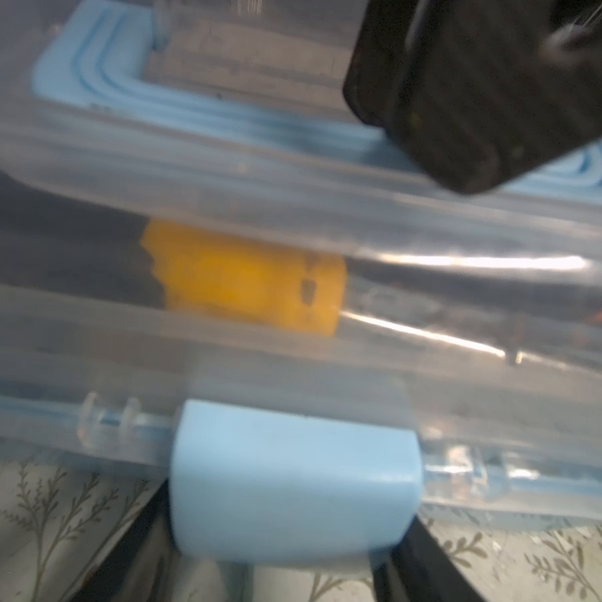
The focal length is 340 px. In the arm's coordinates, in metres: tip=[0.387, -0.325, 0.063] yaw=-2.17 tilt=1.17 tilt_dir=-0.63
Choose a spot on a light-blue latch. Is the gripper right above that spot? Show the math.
Light-blue latch: at (294, 484)
Where the gripper would land: (270, 497)
Offset right in the picture ≈ 0.002 m
Offset up in the picture ≈ -0.006 m (measured in the arm's xy plane; from this camera angle, the point appears above the landing spot)
Picture right, in the arm's axes = (cos(yaw), sin(yaw)) = (cos(-2.17), sin(-2.17)) = (-0.564, -0.826)
Picture up, in the arm's axes = (-sin(yaw), cos(yaw)) = (0.826, -0.564)
Move = offset right × picture right + offset up × picture up = 0.002 × (-0.564, -0.826) + (-0.006) × (0.826, -0.564) = (-0.006, 0.002) m
New position = tip + move = (0.387, -0.325) + (-0.006, 0.002) = (0.381, -0.323) m
Length of the move = √((-0.006)² + 0.002²) = 0.006 m
Lined up (within 0.02 m)? 0.006 < 0.02, so yes
